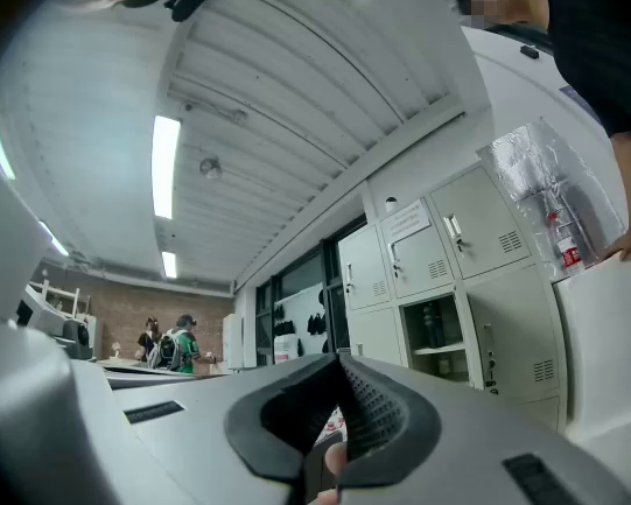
Could you estimate how far the surface at <370, 221> is from the camera? Reply in plain English.
The z-distance from the camera to the surface at <370, 221> is 1.61 metres.
how far away is the surface at <358, 127> from the camera in this shot
Reply in plain English.
The range from the camera to the surface at <358, 127> is 1.51 metres.
How much larger is the depth of the surface at <177, 236> than that of the surface at <437, 116>? Reply in plain English.
The extra depth of the surface at <177, 236> over the surface at <437, 116> is 1.78 metres.
farther from camera: the surface at <316, 345> or the surface at <463, 133>? Reply in plain English.
Checking the surface at <316, 345> against the surface at <463, 133>, the farther from the camera turns out to be the surface at <316, 345>.
Under 3 metres from the camera, the surface at <253, 282>?
Nope
Next, the distance between the surface at <177, 236> and the surface at <253, 282>. Reply in plain English.
The real-world distance between the surface at <177, 236> and the surface at <253, 282> is approximately 2.10 metres.
